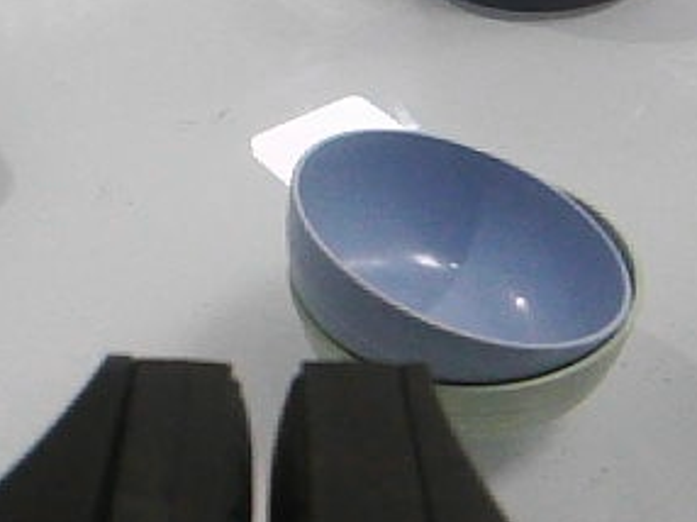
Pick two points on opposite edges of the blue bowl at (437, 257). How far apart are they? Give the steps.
Physical size ≈ 12.7 cm
Opposite edges: (292, 216), (626, 313)
Size in the image = √((626 - 292)² + (313 - 216)²) = 348 px
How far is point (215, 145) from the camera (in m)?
0.65
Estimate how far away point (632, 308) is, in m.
0.44
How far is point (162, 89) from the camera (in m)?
0.70
